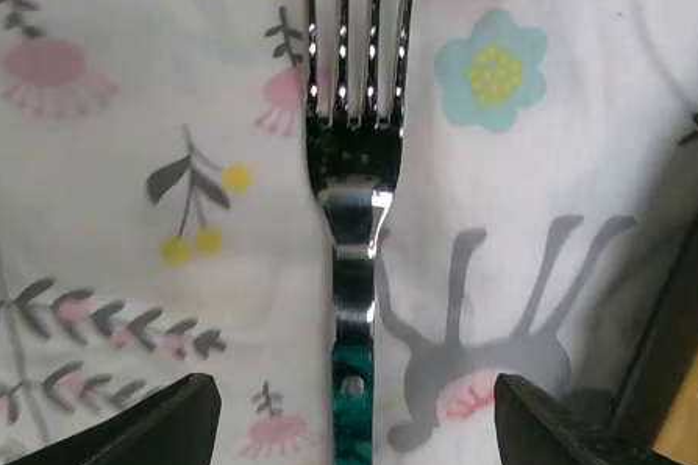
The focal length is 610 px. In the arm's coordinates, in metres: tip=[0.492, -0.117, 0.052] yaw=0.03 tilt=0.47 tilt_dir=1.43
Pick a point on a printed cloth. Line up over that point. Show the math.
Printed cloth: pixel (99, 231)
Going straight down, the gripper lands at: (348, 348)
Gap right in the image ~ -0.062 m
Gap up in the image ~ 0.034 m
Image right, in the arm's axes = (cos(yaw), sin(yaw)) = (cos(0.03), sin(0.03)) = (1.000, 0.030)
Image up, in the arm's axes = (-sin(yaw), cos(yaw)) = (-0.030, 1.000)
Move = gap right * image right + gap up * image up = -0.062 * (1.000, 0.030) + 0.034 * (-0.030, 1.000) = (-0.063, 0.032) m
Goal = tip + move = (0.492, -0.117) + (-0.063, 0.032) = (0.429, -0.085) m
Length of the move = sqrt((-0.063)**2 + 0.032**2) = 0.071 m
Lined up before the move (within 0.02 m)? 0.071 >= 0.02, so no
